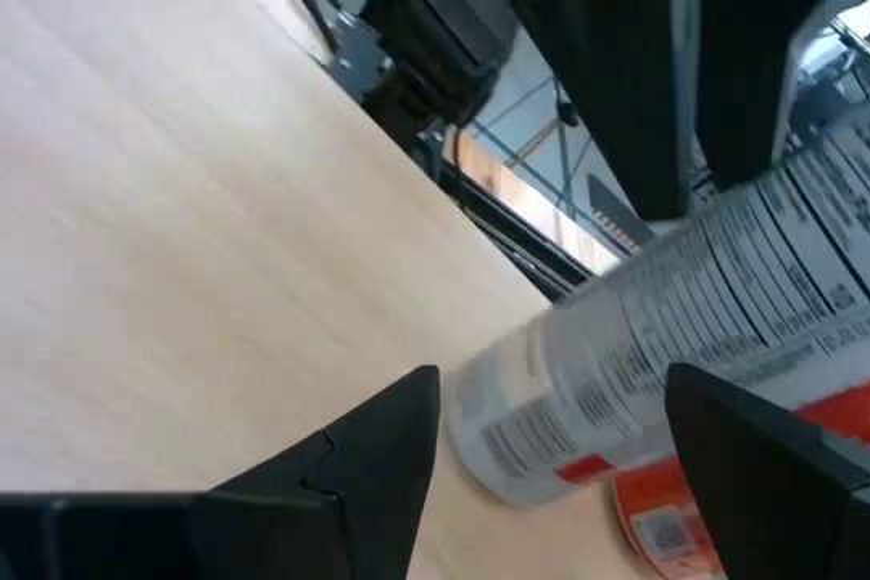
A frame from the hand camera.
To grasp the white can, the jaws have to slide right.
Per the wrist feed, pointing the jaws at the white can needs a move up.
